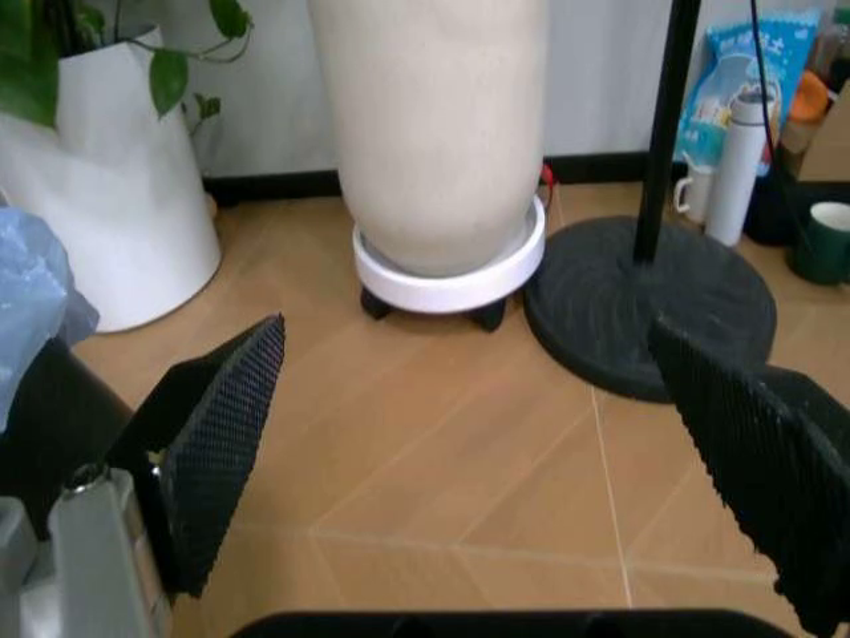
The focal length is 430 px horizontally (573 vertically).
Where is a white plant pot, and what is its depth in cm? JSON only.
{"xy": [432, 120], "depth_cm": 61.8}
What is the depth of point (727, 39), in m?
0.929
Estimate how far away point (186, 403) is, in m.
0.085
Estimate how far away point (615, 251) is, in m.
0.827
